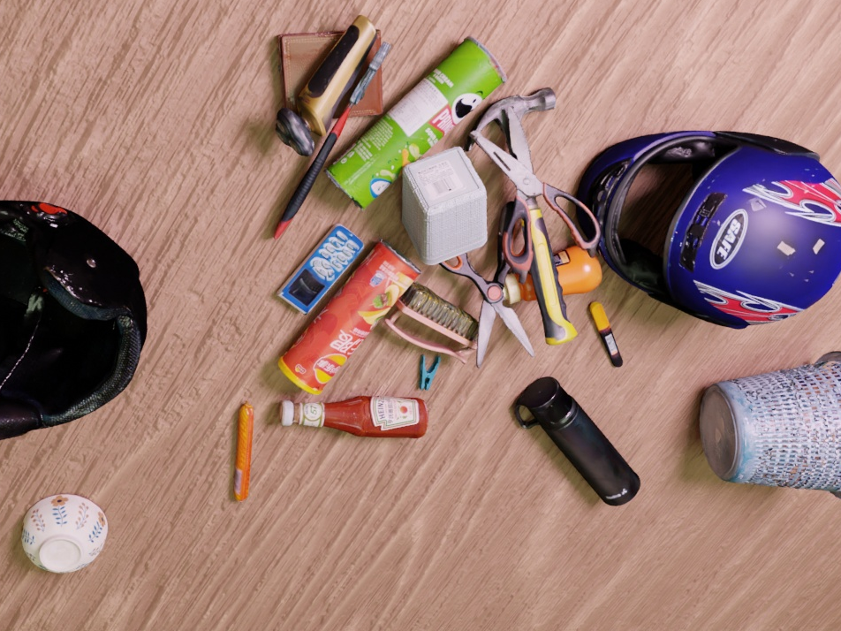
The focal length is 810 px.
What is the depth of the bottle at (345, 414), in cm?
112.4
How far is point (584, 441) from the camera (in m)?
1.196
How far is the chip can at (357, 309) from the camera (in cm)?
105.9
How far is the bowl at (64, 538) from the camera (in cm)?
110.1
